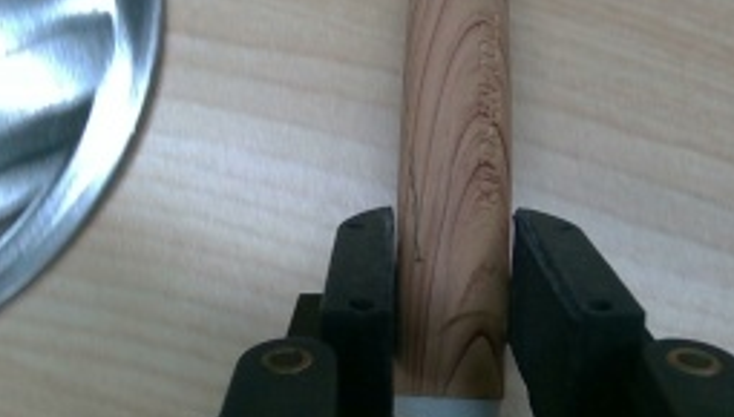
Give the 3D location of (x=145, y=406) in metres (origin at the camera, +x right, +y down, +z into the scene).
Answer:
(-0.043, 0.039, 0.124)

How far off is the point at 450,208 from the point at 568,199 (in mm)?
46

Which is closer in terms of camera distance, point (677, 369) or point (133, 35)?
point (677, 369)

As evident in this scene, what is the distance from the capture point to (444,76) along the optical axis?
0.309ft

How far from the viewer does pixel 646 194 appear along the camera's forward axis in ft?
0.412

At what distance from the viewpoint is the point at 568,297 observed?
0.075 metres

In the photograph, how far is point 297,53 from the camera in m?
0.137

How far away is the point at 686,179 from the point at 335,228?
0.240 feet

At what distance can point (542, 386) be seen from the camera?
8.1 cm

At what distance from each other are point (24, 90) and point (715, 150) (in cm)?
14.4

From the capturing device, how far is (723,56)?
0.428 feet

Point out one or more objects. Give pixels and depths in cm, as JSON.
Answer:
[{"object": "wooden handle", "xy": [456, 136], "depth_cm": 9.2}]

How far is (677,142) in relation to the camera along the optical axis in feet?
0.417

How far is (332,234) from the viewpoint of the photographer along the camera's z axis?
128 millimetres

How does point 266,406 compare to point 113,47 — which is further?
point 113,47

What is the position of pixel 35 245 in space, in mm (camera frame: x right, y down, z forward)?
(-66, 8, 129)

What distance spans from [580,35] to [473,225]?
0.216 ft

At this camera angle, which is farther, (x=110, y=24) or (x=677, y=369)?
(x=110, y=24)
